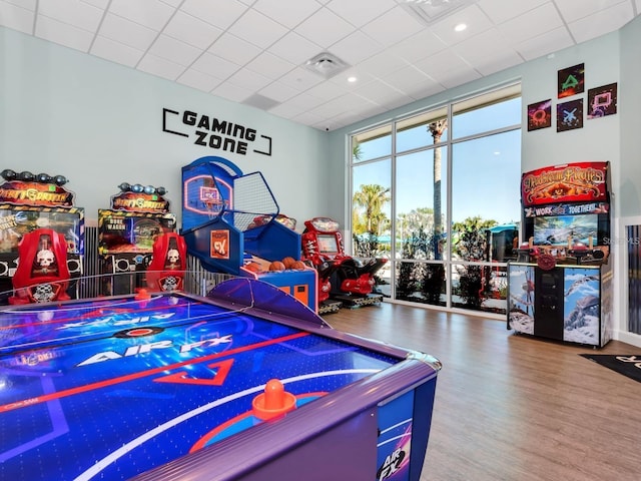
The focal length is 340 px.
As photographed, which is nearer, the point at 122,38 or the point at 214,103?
the point at 122,38

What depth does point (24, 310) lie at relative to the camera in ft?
6.21

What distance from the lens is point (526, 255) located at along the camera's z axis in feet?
13.6

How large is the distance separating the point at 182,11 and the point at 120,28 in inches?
34.8

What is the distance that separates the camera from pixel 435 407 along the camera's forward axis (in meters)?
2.37

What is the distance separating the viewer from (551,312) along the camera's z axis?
3.88 meters

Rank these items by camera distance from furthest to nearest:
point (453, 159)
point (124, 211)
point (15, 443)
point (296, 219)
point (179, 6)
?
point (296, 219) → point (453, 159) → point (124, 211) → point (179, 6) → point (15, 443)

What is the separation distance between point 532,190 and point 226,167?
4.49 metres

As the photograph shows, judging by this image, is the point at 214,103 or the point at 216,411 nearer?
the point at 216,411

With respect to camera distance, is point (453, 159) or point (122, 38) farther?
point (453, 159)

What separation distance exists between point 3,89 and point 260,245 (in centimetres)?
354

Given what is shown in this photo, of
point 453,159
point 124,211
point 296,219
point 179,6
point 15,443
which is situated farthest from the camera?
point 296,219

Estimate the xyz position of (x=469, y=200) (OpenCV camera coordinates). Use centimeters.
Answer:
(239, -64, 549)

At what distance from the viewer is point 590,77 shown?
165 inches

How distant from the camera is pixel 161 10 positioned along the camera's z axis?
364cm

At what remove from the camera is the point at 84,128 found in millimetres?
4516

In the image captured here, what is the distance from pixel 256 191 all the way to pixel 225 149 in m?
0.89

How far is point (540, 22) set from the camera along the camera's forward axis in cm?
387

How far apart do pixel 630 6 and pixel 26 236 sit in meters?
6.45

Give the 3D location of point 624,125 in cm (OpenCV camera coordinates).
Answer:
(349, -132, 392)

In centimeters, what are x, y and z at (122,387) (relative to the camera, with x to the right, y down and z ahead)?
(-54, 40, 93)

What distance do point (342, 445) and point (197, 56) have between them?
5082 millimetres

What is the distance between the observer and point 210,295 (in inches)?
89.2
